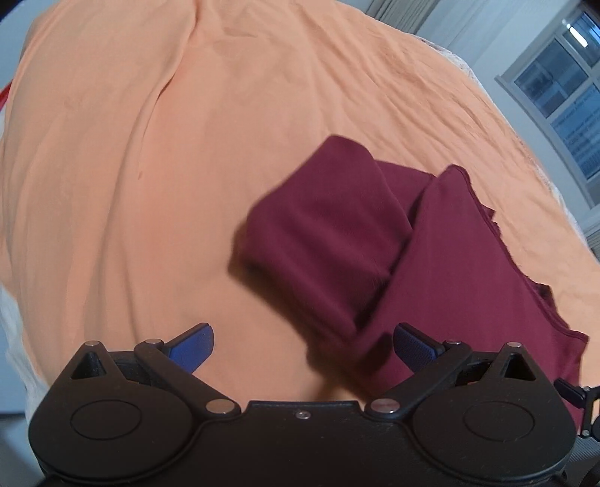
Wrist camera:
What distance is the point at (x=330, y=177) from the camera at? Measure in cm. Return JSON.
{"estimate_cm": 19.8}
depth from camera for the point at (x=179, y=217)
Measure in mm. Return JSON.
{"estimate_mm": 172}
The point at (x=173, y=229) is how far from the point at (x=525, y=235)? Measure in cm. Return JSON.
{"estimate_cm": 49.5}
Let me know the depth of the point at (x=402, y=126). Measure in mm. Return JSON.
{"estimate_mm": 344}
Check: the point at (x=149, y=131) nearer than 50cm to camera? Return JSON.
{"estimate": true}
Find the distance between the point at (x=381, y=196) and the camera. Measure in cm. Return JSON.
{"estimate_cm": 20.3}
